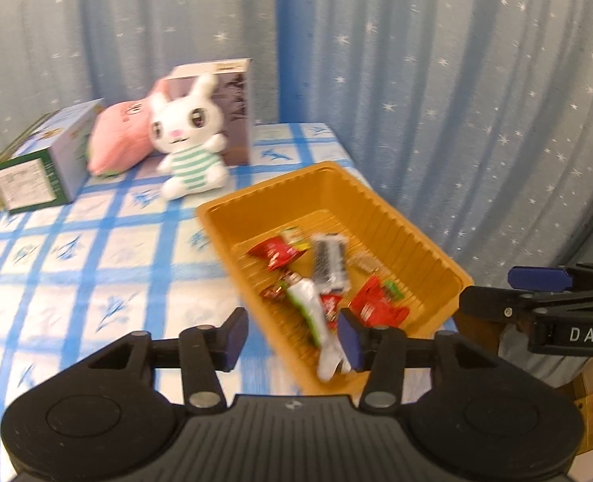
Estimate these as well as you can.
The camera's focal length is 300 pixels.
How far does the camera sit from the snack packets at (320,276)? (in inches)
Approx. 13.5 in
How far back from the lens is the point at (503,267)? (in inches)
Approx. 39.0 in
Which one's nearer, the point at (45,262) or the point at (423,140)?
The point at (45,262)
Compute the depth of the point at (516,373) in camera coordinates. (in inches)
Approx. 2.3 in
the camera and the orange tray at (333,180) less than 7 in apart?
No
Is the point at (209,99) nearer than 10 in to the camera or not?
No
